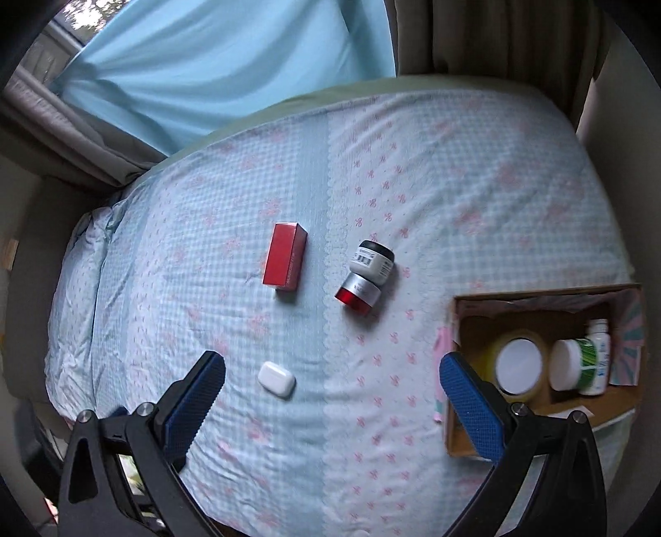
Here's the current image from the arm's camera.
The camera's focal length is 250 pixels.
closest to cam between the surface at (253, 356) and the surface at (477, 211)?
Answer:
the surface at (477, 211)
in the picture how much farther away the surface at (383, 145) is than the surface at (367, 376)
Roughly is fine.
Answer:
76 mm
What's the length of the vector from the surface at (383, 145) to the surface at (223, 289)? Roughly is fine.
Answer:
404 mm
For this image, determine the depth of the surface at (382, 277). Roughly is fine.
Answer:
332 mm
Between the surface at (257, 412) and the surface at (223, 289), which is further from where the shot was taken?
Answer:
the surface at (223, 289)
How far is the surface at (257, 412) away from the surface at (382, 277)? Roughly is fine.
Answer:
295 mm
